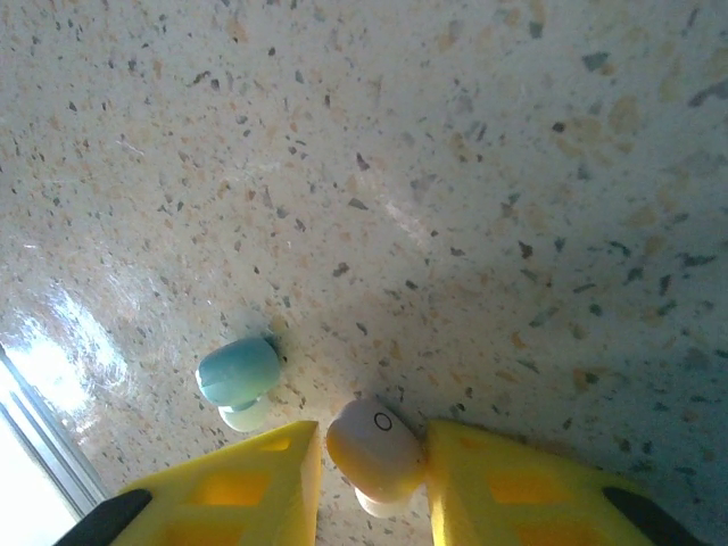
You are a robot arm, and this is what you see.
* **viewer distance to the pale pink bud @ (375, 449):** 8.8 cm
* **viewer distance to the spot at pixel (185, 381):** 13.4 cm
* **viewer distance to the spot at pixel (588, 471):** 6.7 cm
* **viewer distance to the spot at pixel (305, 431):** 8.3 cm
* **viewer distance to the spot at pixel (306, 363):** 10.3 cm
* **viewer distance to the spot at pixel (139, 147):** 10.6 cm
